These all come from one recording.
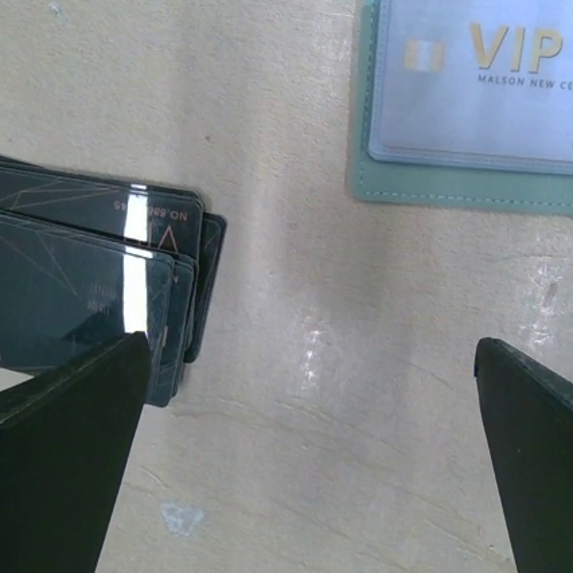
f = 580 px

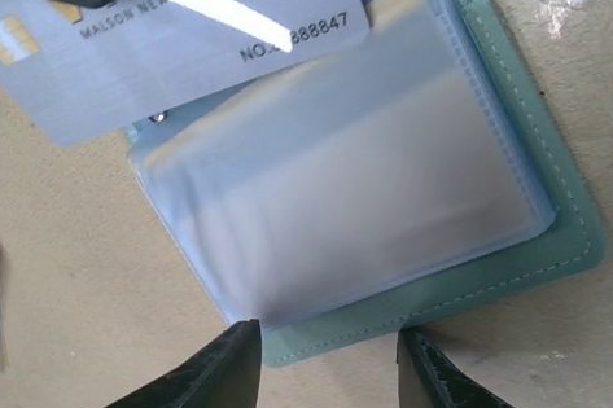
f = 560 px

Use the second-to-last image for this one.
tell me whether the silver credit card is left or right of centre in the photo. right
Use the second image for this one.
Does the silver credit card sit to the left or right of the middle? left
